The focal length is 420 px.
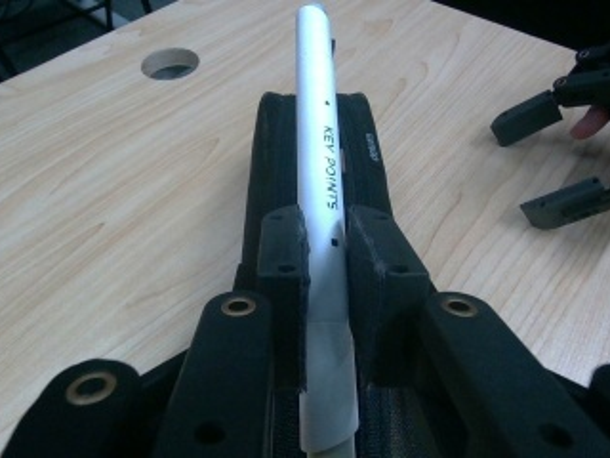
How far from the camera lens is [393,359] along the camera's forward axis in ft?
0.267

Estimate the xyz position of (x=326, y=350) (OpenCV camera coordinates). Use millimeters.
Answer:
(5, 27, 93)

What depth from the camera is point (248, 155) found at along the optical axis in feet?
0.936

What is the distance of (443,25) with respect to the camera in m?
0.400

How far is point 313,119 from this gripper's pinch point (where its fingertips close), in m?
0.041

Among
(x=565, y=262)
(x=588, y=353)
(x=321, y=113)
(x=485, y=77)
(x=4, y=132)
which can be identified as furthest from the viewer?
(x=485, y=77)

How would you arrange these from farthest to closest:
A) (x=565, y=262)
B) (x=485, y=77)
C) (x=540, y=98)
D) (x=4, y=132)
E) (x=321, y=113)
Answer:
1. (x=485, y=77)
2. (x=4, y=132)
3. (x=540, y=98)
4. (x=565, y=262)
5. (x=321, y=113)

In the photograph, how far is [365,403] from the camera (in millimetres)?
111

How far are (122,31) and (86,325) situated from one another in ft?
0.983

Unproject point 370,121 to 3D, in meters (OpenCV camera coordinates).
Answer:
(0.034, -0.056, 0.216)

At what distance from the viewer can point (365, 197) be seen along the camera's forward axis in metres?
0.180

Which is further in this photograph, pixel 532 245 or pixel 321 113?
pixel 532 245

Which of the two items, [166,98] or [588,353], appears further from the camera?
[166,98]

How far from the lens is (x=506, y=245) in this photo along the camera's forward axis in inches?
9.75

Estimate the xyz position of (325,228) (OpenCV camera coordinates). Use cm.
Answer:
(0.5, 0.0, 10.4)

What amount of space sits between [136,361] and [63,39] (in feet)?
5.593

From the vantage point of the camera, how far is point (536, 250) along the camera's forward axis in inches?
9.68

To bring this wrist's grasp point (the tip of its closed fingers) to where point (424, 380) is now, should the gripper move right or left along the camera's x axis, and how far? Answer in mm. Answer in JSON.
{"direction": "right", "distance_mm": 17}

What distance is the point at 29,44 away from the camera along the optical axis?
4.783ft

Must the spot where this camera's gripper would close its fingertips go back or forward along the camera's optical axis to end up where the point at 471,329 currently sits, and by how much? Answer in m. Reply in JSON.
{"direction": "back", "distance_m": 0.046}

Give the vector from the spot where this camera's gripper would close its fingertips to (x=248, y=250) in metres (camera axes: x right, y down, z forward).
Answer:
(-0.028, 0.001, 0.057)

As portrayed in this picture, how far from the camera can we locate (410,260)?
8.0 centimetres

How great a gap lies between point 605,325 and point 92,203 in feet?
0.982

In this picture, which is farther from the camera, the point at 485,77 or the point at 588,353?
the point at 485,77

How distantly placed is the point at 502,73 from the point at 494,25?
0.081 metres

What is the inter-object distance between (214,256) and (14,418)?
120mm

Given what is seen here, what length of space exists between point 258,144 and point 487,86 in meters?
0.230
